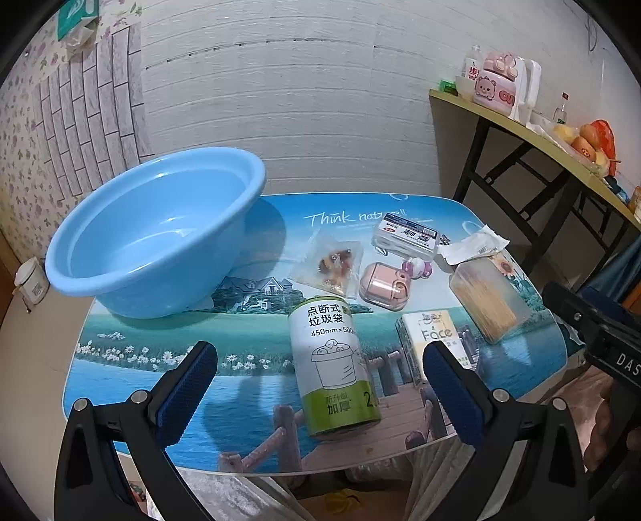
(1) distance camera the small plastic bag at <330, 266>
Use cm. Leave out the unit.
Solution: 24.8
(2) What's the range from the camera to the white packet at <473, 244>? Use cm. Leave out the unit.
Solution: 28.4
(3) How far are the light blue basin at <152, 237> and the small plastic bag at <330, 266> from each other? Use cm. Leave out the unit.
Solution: 25.2
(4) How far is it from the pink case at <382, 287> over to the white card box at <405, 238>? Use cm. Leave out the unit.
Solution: 8.5
